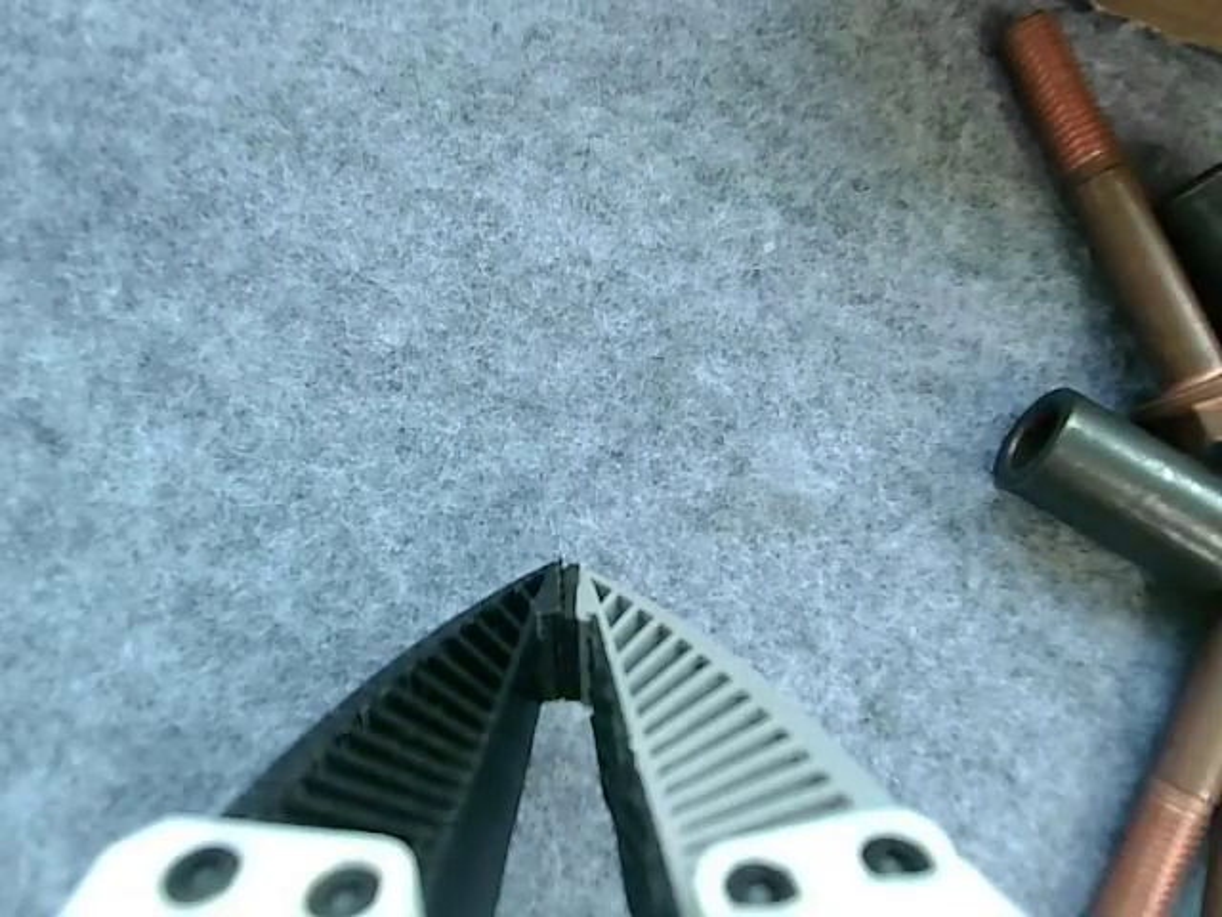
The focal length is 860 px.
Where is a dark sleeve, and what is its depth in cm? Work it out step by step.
Pixel: (1117, 488)
Opposite edges: (1096, 541), (1155, 440)
Size in the image = √((1155 - 1096)² + (541 - 440)²) = 117 px
Physical size ≈ 1.6 cm
Distance from the camera = focal length · physical size / size in the image = 860 · 1.6 / 117 = 11.8 cm
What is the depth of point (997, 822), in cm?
13.0
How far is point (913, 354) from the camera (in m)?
0.131
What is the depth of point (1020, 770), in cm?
12.9
